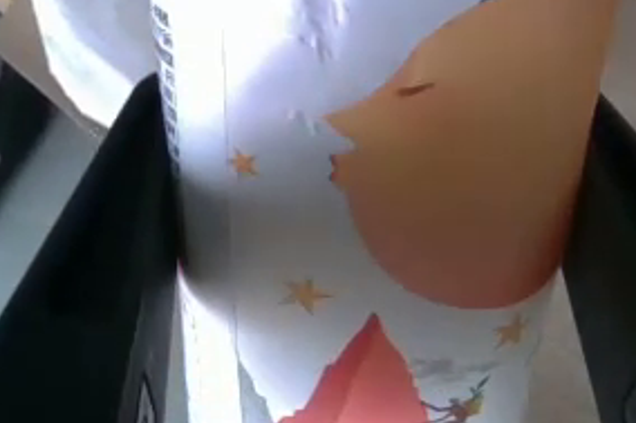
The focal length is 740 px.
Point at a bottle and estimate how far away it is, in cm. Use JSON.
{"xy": [377, 86], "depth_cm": 7.9}
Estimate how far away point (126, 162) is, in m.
0.099
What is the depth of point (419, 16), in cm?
7.5
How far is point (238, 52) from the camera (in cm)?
8.0
